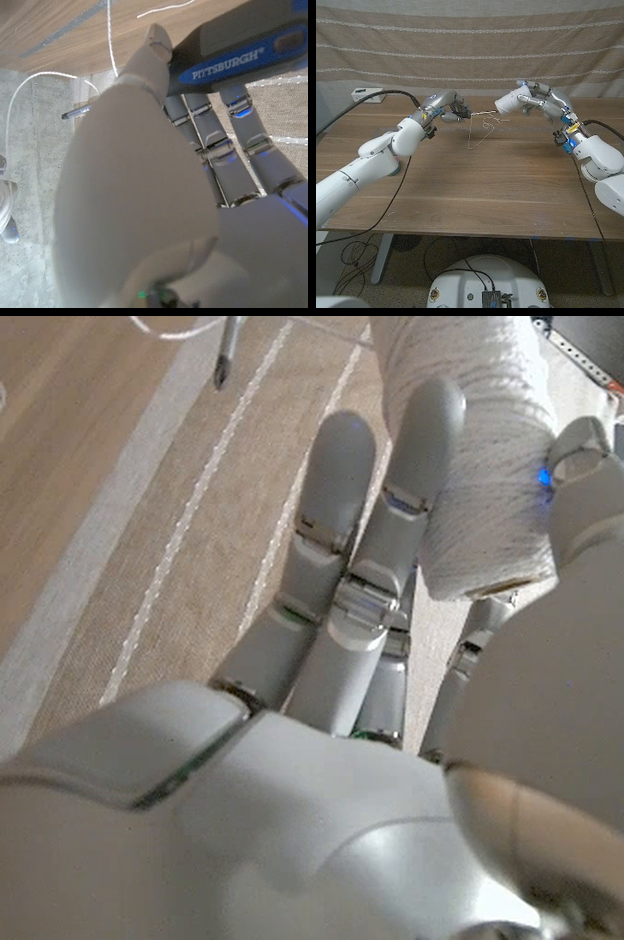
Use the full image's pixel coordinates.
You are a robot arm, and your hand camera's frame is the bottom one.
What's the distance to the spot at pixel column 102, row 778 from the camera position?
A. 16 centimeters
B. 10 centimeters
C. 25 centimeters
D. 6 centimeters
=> D
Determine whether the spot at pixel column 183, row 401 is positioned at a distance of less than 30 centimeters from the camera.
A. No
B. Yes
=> A
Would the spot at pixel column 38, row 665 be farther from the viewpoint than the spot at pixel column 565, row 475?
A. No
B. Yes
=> B
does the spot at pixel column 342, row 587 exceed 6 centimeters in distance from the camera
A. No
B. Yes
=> B
